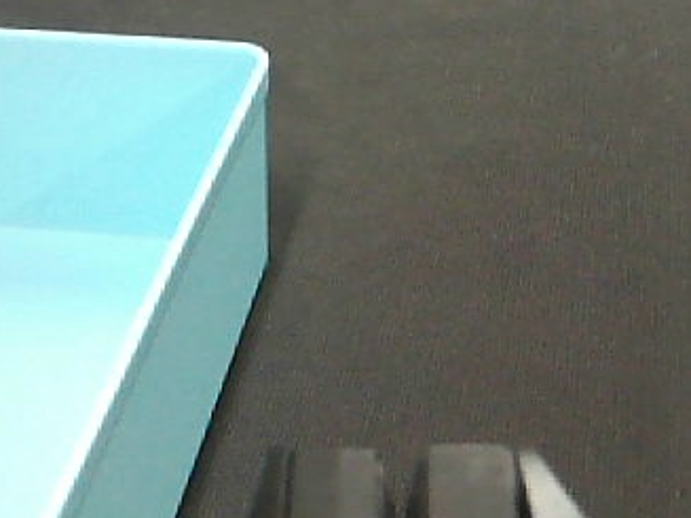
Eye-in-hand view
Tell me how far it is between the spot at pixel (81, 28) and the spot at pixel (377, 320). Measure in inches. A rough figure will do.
12 in

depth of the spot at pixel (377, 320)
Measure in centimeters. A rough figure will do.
44 cm

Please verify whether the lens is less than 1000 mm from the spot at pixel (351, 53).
Yes

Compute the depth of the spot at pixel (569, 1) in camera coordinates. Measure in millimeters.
638 mm

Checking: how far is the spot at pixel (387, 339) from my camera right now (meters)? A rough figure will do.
0.43 m

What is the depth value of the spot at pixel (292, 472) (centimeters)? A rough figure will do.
10 cm

